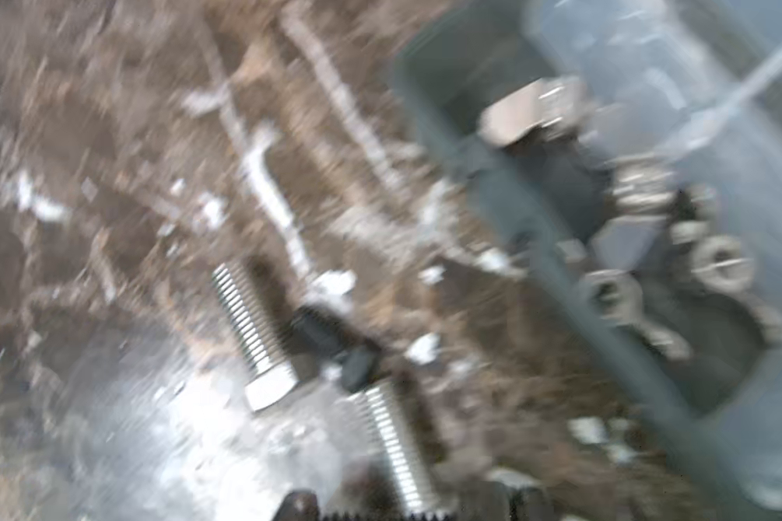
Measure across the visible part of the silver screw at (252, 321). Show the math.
True span ~ 4.8 cm
Edge pixels: (234, 260), (276, 401)
Span in pixels = sqrt((276 - 234)**2 + (401 - 260)**2) = 147 px
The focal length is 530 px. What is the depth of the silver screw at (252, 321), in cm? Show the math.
Depth = focal length * true span / span in pixels = 530 * 4.8 / 147 = 17.3 cm
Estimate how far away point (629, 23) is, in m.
0.15
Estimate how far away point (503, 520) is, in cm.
8.7
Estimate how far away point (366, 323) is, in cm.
19.1
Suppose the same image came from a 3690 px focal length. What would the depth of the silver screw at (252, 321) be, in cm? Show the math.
Depth = focal length * true span / span in pixels = 3690 * 4.8 / 147 = 120.5 cm
